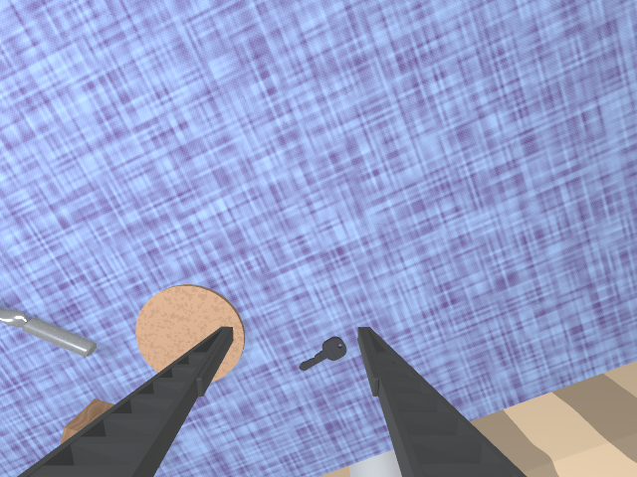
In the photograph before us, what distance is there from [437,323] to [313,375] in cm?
12.8

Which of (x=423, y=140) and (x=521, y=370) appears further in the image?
(x=521, y=370)

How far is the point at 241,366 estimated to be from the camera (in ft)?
0.833

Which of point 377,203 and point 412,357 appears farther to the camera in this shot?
point 412,357

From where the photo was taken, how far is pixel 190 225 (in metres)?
0.230

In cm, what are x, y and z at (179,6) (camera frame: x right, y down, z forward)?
(-10.5, -17.6, 20.0)

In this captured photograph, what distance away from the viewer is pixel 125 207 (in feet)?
0.744

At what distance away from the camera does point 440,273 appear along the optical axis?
238mm

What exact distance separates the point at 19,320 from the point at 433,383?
384mm

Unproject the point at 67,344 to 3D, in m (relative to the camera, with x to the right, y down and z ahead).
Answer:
(-0.224, 0.094, 0.236)

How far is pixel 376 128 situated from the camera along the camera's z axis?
216mm

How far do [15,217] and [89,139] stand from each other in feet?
0.318

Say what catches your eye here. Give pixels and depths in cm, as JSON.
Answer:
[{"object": "coaster", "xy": [186, 325], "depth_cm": 24.2}, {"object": "key", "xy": [326, 353], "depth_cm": 24.8}]

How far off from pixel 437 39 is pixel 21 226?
1.242 ft

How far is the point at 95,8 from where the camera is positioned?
0.657 feet

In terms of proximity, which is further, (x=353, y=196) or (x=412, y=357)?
(x=412, y=357)

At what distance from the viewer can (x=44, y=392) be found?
258 mm

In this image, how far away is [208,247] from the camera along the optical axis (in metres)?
0.233
